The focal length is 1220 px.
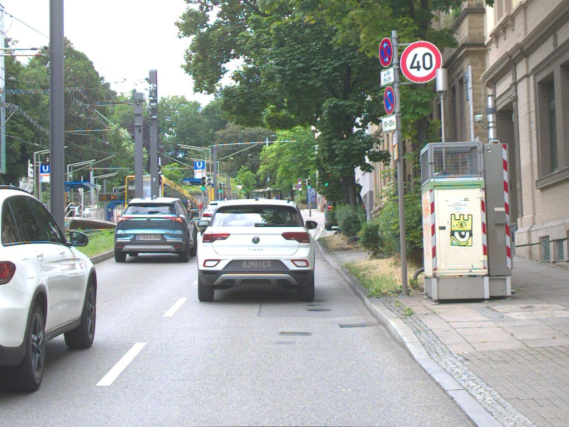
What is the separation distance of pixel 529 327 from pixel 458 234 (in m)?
2.33

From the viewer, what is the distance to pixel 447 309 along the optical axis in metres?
15.9

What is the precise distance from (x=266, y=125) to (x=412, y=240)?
23185mm

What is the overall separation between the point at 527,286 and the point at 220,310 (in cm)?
501

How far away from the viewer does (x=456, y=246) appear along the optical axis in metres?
15.7

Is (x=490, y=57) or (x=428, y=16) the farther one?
(x=490, y=57)

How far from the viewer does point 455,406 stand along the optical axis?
932 centimetres

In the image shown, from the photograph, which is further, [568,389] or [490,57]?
[490,57]

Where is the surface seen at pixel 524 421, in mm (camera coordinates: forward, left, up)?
(8316, -1635, -1408)

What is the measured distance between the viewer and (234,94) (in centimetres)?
3811

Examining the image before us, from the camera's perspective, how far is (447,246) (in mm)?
15580

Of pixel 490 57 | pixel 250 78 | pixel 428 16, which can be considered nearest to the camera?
pixel 428 16

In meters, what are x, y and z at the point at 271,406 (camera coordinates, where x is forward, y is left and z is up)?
(9.32, 0.10, -1.46)

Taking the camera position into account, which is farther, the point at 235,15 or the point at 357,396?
the point at 235,15

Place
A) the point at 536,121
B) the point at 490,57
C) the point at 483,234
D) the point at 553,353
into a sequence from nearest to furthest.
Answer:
the point at 553,353 < the point at 483,234 < the point at 536,121 < the point at 490,57

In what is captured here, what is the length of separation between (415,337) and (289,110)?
2555 centimetres

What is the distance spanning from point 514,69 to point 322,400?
17542mm

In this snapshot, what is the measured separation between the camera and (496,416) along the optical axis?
28.2 feet

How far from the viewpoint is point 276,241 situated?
57.0ft

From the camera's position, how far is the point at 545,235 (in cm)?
2395

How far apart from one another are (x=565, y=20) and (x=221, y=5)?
19.2 metres

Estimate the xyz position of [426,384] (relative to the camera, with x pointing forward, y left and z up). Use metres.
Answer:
(10.37, -1.21, -1.44)

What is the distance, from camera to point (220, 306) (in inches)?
706
